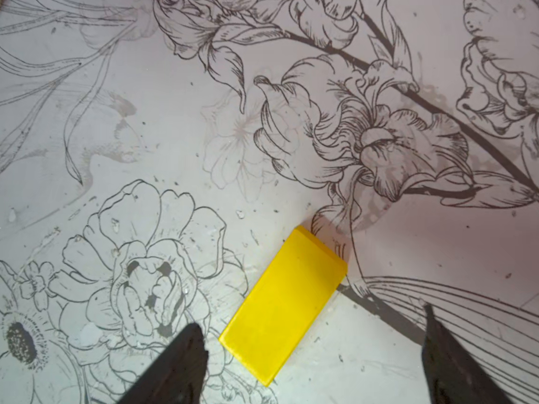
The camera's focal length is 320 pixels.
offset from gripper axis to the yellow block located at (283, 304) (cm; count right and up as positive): (-1.4, -3.0)
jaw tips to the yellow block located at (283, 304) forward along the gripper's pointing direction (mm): 38
